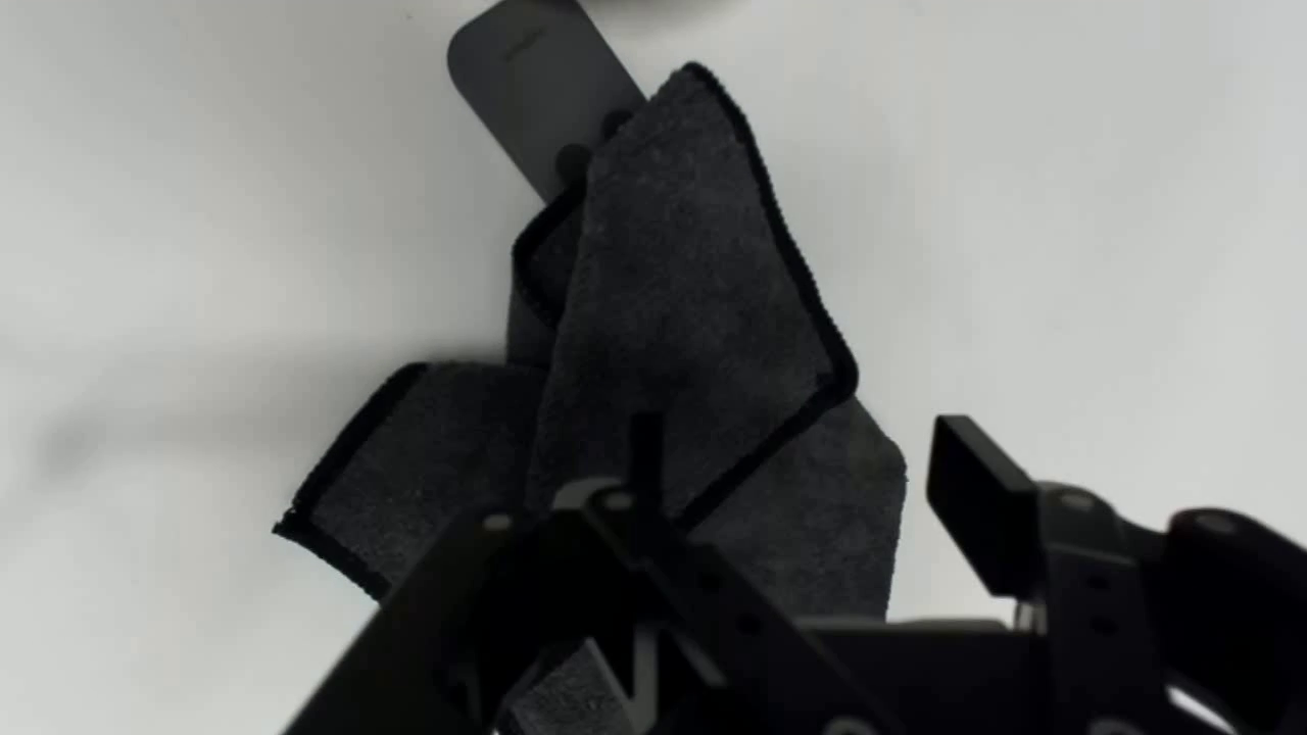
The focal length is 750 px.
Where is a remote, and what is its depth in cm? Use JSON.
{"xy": [527, 86], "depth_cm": 22.5}
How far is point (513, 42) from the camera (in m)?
0.223
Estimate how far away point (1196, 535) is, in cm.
11.3
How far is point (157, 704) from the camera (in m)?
0.199
